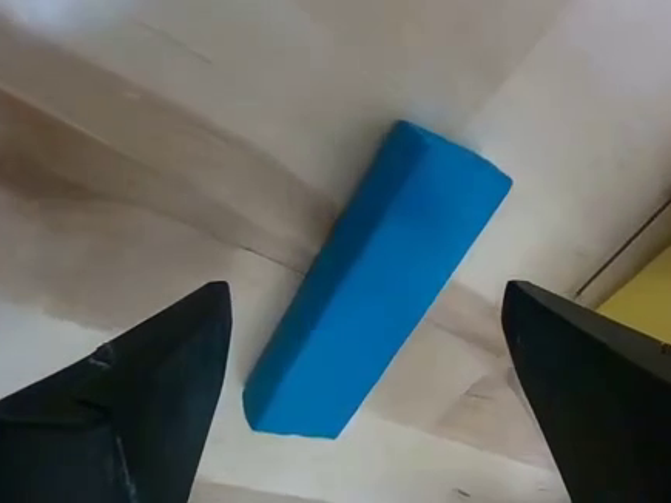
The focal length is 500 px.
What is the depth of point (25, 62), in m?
0.09
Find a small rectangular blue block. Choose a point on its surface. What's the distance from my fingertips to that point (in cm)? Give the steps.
Where the fingertips would meet: at (382, 307), depth ≈ 10.9 cm
Small rectangular blue block: at (432, 192), depth ≈ 11.4 cm
Ahead = object depth - fingertip depth = 11.4 - 10.9 = 0.5 cm
Right of the fingertips ≈ 1.2 cm
Down from the fingertips ≈ -2.5 cm
Total distance = √(ahead² + right² + down²) = √(0.5² + 1.2² + (-2.5)²) = 2.8 cm
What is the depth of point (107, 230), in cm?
11.1
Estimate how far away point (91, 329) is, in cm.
12.3
